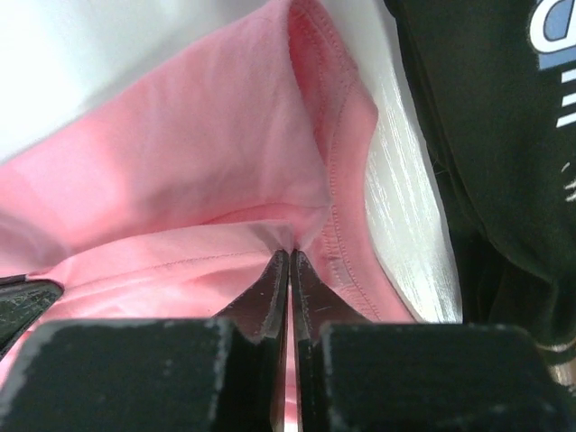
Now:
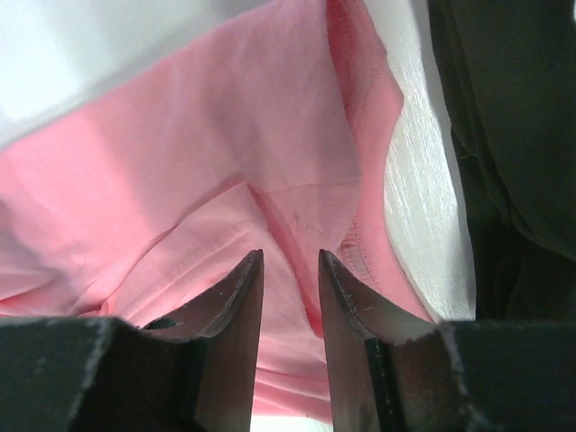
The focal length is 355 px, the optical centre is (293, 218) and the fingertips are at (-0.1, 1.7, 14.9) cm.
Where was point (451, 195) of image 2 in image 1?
[434, 207]
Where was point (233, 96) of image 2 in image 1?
[209, 112]
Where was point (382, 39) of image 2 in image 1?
[352, 53]
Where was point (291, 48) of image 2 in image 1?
[255, 64]
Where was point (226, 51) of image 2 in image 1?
[198, 69]
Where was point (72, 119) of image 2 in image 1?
[68, 133]
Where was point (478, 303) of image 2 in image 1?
[464, 311]
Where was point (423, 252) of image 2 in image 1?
[409, 263]
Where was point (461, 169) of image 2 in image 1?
[439, 184]
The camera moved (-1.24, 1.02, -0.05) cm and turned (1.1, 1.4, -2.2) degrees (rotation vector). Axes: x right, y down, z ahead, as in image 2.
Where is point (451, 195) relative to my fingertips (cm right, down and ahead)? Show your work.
Match in image 1: (434, 207)
Lens distortion: small
Corrected for the turn = (434, 207) rotated by (-1.1, -1.4, 2.2) degrees = (424, 219)
Parallax in x = 424 - 451 = -27 px
Pixels from centre = 424 - 293 = 131 px
Depth = (focal length × move right - pixels from centre × move ahead) / parallax = (355 × (-1.24) - 131 × (-0.05)) / (-27) = (-440.2 - (-6.55)) / (-27) = -433.65 / (-27) = 16.1 cm
Right of the camera = (x - centre x) × depth / focal length = (451 - 293) × 16.1 / 355 = 7.2 cm
Down from the camera = (y - centre y) × depth / focal length = (195 - 218) × 16.1 / 355 = -1.0 cm
Offset = (right, down, depth) - fingertips = (7.2, -1.0, 16.1) - (-0.1, 1.7, 14.9) = (7.3, -2.7, 1.2) cm
Between the fingers? no
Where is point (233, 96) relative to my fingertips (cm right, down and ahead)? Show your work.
Match in image 1: (209, 112)
Lens distortion: small
Corrected for the turn = (209, 112) rotated by (-1.1, -1.4, 2.2) degrees = (204, 115)
Parallax in x = 204 - 233 = -29 px
Pixels from centre = 204 - 293 = -89 px
Depth = (focal length × move right - pixels from centre × move ahead) / parallax = (355 × (-1.24) - (-89) × (-0.05)) / (-29) = (-440.2 - 4.45) / (-29) = -444.65 / (-29) = 15.3 cm
Right of the camera = (x - centre x) × depth / focal length = (233 - 293) × 15.3 / 355 = -2.6 cm
Down from the camera = (y - centre y) × depth / focal length = (96 - 218) × 15.3 / 355 = -5.3 cm
Offset = (right, down, depth) - fingertips = (-2.6, -5.3, 15.3) - (-0.1, 1.7, 14.9) = (-2.5, -7.0, 0.4) cm
Between the fingers? no
